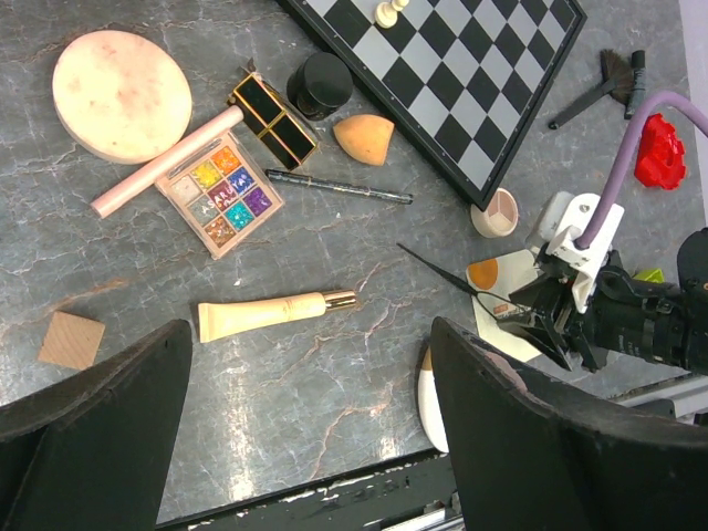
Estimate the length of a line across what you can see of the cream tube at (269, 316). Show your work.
Physical size ≈ 9.7 cm
Endpoints: (199, 323), (325, 311)
Apparent size = √((325 − 199)² + (323 − 311)²) = 127 px
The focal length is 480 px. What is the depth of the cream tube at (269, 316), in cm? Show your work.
Depth = focal length × physical size / apparent size = 480 × 9.7 / 127 = 36.7 cm
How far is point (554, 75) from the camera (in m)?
0.527
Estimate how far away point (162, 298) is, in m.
0.335
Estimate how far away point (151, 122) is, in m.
0.328
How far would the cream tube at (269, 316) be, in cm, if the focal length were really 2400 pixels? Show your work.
Depth = focal length × physical size / apparent size = 2400 × 9.7 / 127 = 183.3 cm
